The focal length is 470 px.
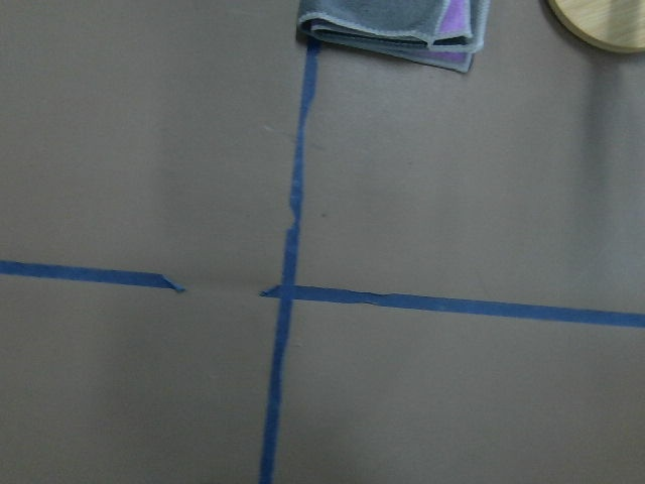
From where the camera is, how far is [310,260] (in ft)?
1.109

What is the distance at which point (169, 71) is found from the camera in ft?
1.135

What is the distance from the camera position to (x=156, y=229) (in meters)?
0.338

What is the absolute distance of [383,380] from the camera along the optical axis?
333mm

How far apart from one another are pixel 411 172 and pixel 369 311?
10.6 centimetres

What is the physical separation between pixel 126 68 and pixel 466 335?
1.041 ft

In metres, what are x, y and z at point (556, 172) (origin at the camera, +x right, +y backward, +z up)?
(0.172, -0.344, 0.050)

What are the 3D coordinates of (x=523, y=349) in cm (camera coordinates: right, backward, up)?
(14.4, -33.6, -7.9)

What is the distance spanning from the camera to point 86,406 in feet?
1.083

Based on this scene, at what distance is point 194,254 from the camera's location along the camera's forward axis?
1.107ft

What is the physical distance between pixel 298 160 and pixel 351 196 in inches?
1.83

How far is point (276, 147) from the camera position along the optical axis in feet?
1.126

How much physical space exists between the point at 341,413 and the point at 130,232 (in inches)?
7.87

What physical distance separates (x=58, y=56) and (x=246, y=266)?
21.0 cm

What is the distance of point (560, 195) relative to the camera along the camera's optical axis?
1.126 feet

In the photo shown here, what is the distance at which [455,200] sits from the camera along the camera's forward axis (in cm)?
34.2

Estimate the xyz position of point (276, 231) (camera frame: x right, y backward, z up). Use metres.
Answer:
(-0.034, -0.339, 0.007)
